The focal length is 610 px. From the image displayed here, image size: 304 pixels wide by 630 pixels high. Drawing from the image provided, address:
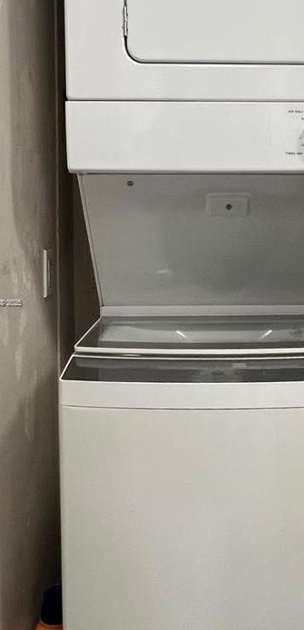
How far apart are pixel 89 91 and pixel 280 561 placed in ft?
2.95

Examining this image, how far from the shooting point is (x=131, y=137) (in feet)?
3.71

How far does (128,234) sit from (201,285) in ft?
0.67

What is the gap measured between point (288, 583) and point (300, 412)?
30 centimetres

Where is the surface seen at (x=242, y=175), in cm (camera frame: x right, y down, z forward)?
(18, -28, 121)

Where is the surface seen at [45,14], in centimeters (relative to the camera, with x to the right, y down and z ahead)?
(-27, -76, 154)

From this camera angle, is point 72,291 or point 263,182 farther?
point 72,291

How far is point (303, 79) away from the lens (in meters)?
1.11

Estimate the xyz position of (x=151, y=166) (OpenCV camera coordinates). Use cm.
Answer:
(0, -28, 114)

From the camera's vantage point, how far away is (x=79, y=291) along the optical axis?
1849 millimetres

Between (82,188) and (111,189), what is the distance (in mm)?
59

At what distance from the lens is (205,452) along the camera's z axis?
1.03m

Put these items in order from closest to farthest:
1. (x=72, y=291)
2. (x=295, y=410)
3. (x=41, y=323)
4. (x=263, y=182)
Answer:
(x=295, y=410), (x=263, y=182), (x=41, y=323), (x=72, y=291)

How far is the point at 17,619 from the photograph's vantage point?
52.5 inches

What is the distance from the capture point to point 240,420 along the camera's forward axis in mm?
1023

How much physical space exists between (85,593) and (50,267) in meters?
0.80

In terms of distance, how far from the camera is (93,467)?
1041mm

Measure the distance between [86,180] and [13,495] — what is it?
669mm

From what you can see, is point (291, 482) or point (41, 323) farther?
point (41, 323)

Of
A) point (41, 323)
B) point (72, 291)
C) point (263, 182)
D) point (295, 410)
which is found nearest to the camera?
point (295, 410)

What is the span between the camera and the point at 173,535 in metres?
1.04

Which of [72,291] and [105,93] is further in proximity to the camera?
[72,291]

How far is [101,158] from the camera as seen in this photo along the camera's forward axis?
3.75 feet
